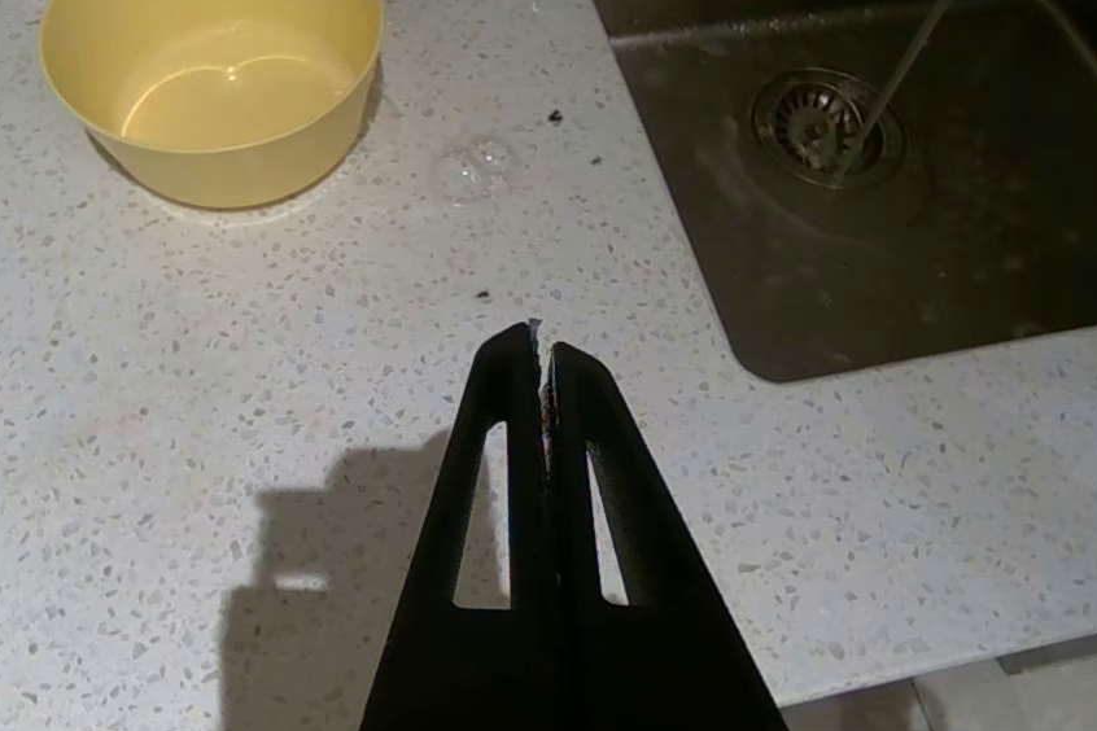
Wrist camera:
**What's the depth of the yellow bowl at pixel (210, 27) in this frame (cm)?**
36.4

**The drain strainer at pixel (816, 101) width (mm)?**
117

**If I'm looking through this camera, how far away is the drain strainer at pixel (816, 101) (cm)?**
65.8

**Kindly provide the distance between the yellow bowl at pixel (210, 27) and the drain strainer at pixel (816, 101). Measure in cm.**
49.1

